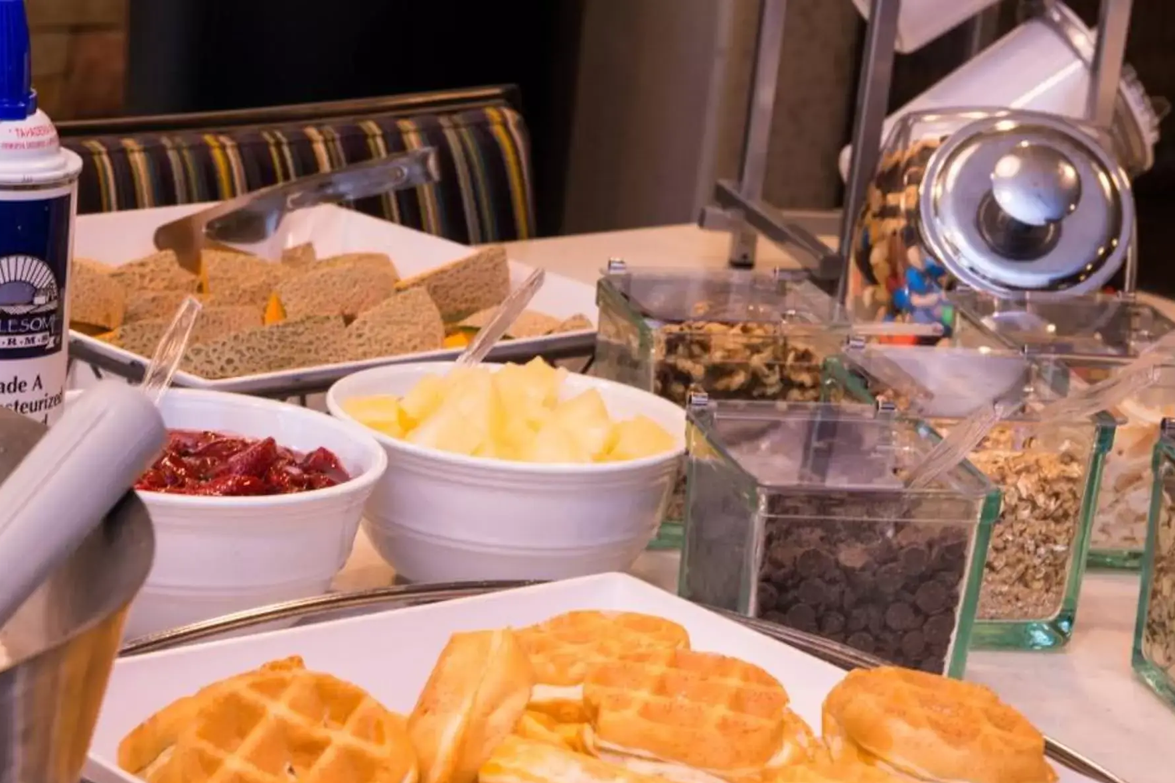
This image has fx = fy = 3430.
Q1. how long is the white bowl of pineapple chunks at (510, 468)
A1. It's 0.15 meters long.

